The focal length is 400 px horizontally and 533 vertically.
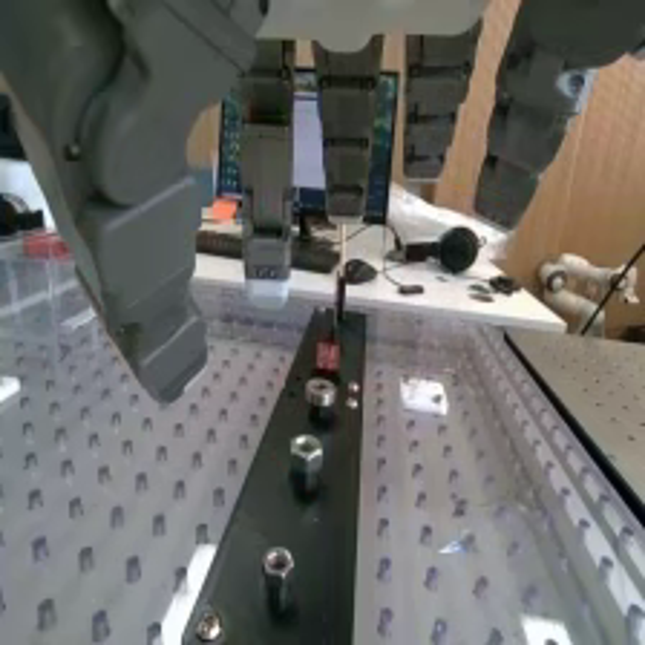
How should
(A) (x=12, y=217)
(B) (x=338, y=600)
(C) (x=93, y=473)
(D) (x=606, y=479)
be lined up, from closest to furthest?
(B) (x=338, y=600), (C) (x=93, y=473), (D) (x=606, y=479), (A) (x=12, y=217)

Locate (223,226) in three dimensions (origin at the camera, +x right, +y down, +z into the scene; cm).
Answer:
(-37.4, -25.9, 142.4)

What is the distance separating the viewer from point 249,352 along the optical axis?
403mm

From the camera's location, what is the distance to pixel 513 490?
0.26 meters

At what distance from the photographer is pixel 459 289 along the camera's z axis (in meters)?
0.99

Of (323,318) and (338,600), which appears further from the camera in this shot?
(323,318)

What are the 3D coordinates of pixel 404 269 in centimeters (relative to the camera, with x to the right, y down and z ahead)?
(22.1, -11.1, 112.2)

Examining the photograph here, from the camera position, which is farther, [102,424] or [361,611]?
[102,424]

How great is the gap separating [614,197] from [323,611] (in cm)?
324.2

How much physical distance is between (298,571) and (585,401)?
1.086 feet

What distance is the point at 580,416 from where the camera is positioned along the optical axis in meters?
0.36

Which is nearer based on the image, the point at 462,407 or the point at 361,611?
the point at 361,611

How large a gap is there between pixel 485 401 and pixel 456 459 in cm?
9.6

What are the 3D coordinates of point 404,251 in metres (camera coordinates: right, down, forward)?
(0.236, -0.158, 1.199)

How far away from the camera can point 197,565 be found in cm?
19.6

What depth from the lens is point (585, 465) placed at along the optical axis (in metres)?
0.29

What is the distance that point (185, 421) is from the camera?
29.6 cm

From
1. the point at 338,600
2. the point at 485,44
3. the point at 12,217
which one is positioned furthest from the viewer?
the point at 485,44

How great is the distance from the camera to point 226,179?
1.25 metres

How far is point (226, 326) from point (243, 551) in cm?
28.1

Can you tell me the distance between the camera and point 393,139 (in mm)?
1132

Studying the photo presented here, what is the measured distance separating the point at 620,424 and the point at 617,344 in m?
0.23

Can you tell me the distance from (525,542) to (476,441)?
0.09m
